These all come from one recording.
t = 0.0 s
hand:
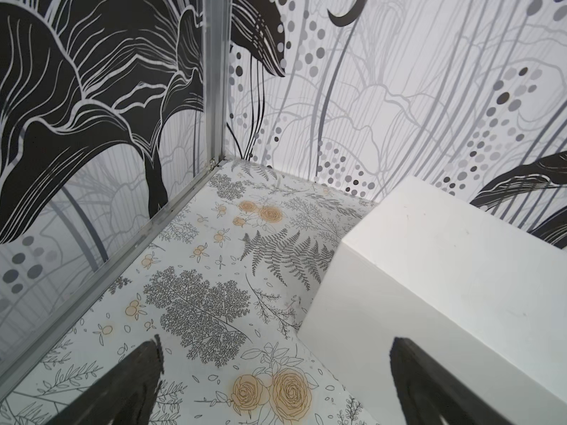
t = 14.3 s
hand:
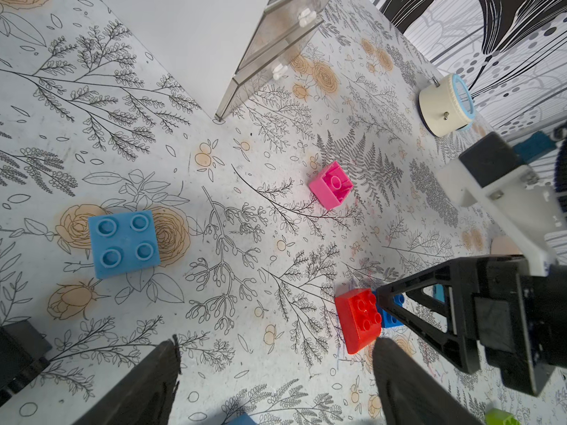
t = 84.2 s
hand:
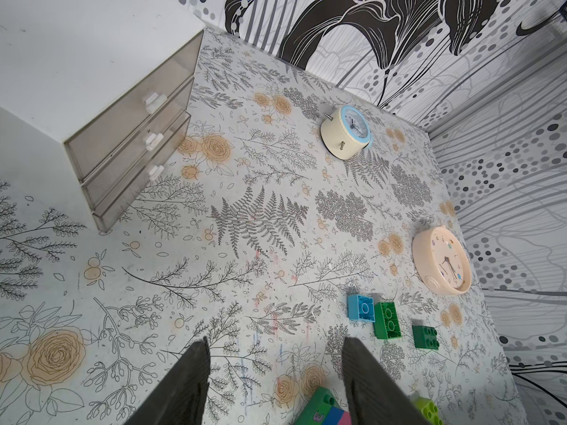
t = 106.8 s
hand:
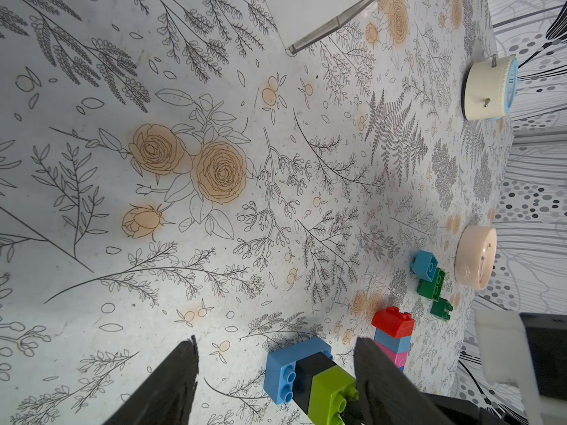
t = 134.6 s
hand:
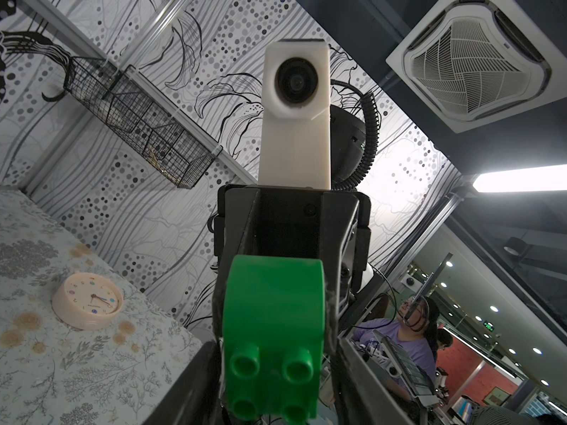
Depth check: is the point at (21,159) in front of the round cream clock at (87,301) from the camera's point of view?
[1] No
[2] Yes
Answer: 1
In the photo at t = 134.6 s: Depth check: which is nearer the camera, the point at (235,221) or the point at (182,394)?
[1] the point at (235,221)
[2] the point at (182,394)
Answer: 2
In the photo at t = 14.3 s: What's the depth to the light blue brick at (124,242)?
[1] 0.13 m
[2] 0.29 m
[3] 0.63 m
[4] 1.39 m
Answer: 1
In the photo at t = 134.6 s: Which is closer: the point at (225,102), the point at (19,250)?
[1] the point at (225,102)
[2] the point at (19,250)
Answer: 2
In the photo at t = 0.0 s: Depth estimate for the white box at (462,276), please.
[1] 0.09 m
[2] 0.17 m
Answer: 2
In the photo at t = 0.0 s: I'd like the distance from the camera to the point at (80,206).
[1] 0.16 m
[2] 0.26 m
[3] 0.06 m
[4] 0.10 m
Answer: 2
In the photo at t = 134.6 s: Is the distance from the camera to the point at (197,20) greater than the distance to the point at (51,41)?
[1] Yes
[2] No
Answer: 1
